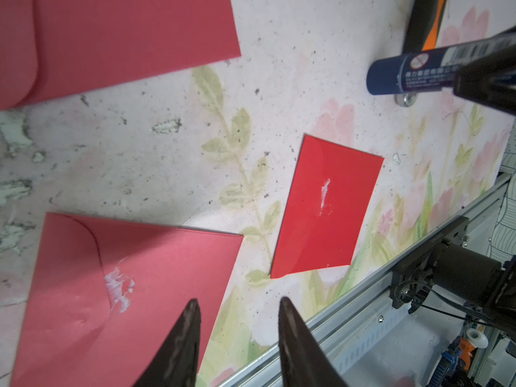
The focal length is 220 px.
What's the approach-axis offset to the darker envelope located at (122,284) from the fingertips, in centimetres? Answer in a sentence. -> Projected onto the approach axis, the distance from the fingertips to the darker envelope located at (122,284) comes to 2.5 cm.
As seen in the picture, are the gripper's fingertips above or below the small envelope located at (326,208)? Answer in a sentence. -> The gripper's fingertips appear below the small envelope located at (326,208) in the picture.
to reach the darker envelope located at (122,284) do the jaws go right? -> nope
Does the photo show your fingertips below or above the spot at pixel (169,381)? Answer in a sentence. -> The fingertips appear above the spot at pixel (169,381) in the photo.
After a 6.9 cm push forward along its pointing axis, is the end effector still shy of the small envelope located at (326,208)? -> yep
